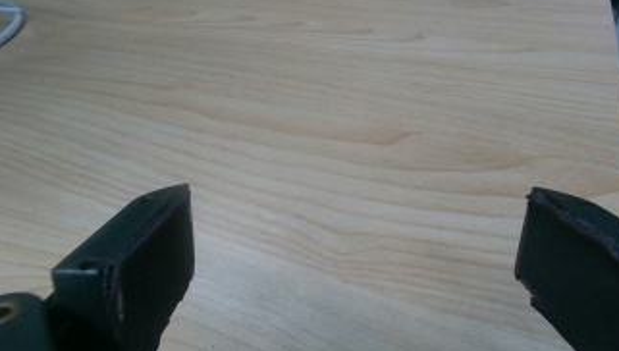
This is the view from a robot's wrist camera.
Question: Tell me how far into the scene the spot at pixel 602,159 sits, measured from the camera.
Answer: The camera is 173 mm from the spot at pixel 602,159.

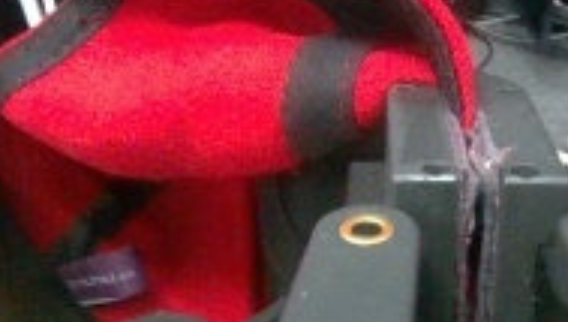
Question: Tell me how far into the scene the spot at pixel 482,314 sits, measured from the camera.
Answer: The camera is 83 mm from the spot at pixel 482,314.

